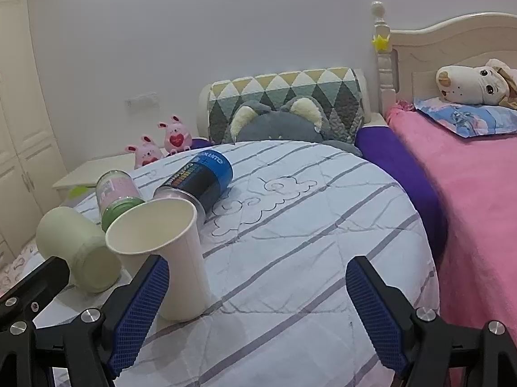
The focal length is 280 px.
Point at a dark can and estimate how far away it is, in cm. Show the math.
Pixel: (202, 180)
Endpoints: (179, 169), (220, 197)
Size in pixels = √((220 - 179)² + (197 - 169)²) = 50 px
True size ≈ 6.4 cm
Depth = focal length · true size / size in pixels = 280 · 6.4 / 50 = 35.8 cm
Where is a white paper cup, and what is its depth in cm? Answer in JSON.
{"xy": [162, 227], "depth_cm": 22.1}
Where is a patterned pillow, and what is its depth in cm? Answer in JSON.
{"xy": [334, 87], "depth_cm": 105.2}
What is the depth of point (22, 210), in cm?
141.1
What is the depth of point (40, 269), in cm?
10.7
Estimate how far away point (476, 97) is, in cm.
82.0
